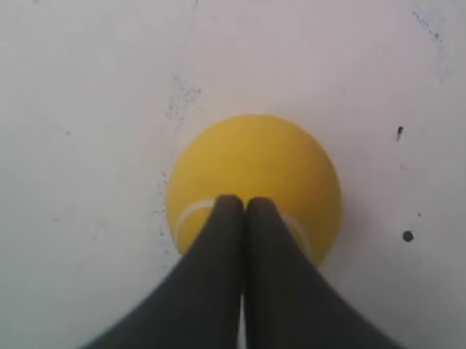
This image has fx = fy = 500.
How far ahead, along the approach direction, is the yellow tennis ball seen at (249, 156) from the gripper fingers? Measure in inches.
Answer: About 1.4 inches
